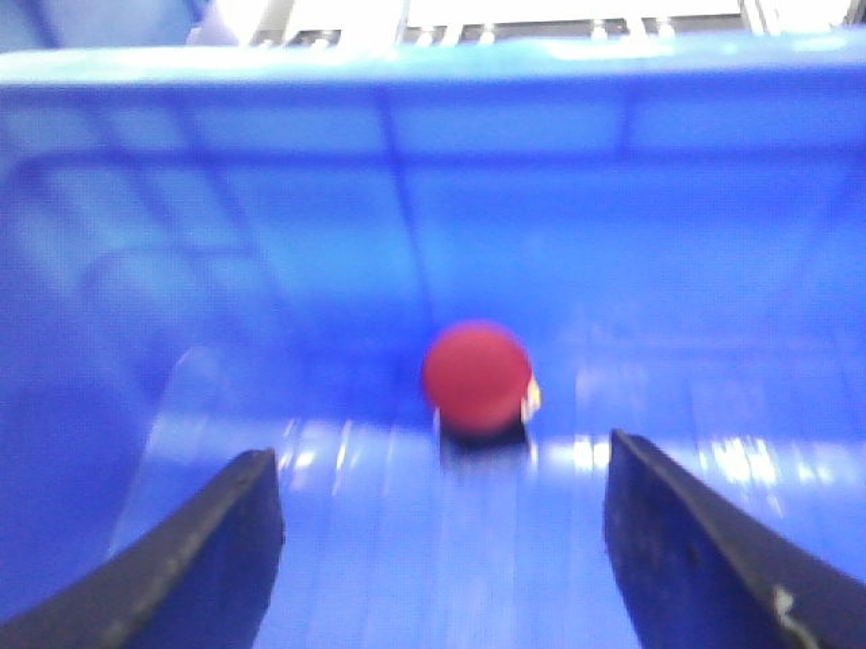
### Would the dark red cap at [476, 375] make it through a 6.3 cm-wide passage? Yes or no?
yes

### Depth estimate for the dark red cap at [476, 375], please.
22.1 cm

